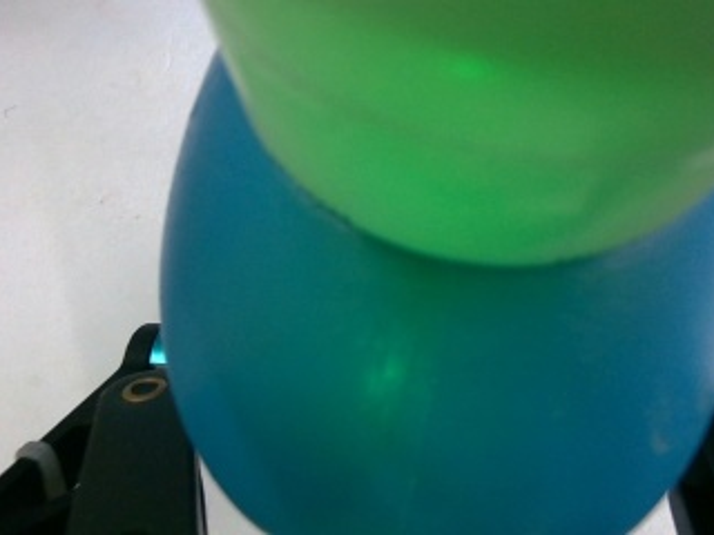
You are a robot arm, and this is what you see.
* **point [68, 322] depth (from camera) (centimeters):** 21
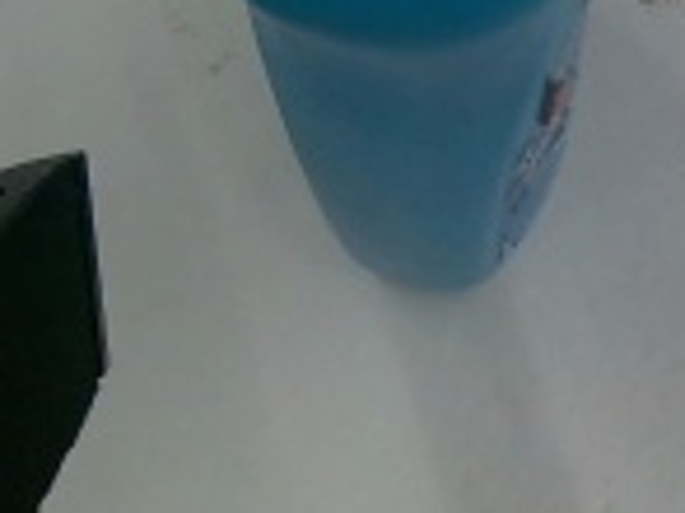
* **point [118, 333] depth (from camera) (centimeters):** 26
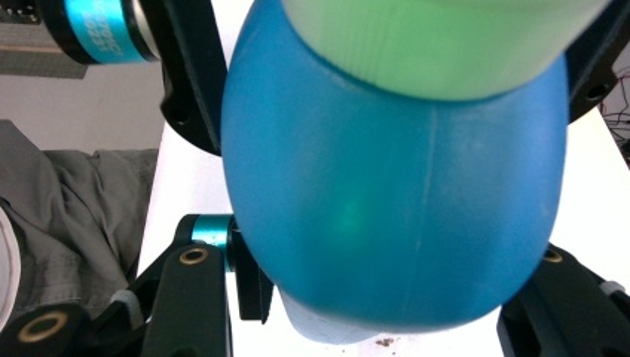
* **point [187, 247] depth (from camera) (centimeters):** 7
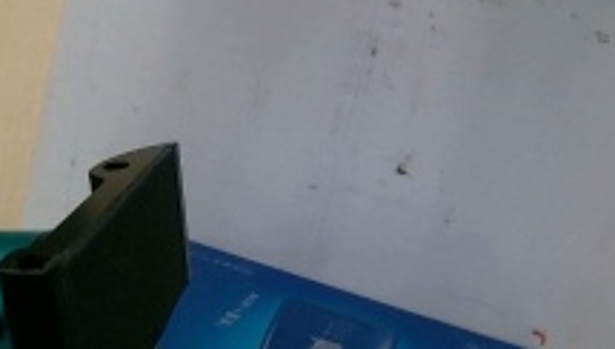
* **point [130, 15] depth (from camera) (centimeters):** 42
